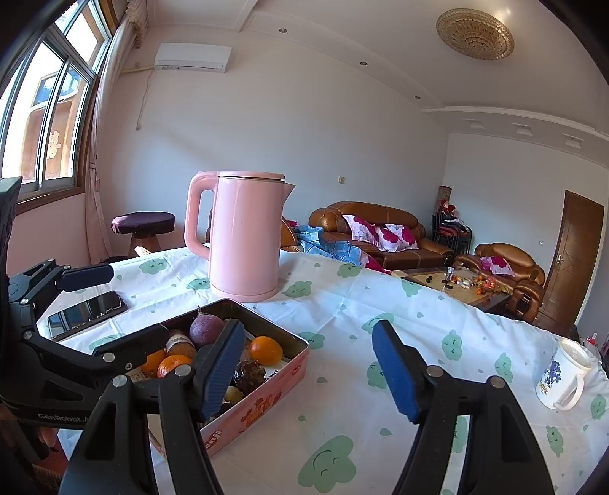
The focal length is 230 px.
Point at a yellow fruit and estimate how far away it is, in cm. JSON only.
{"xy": [265, 349], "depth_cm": 25.8}
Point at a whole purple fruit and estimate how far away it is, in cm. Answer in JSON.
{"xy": [206, 327], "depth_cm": 24.6}
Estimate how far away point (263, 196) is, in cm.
36.6
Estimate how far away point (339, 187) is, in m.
2.931
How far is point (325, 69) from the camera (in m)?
2.224
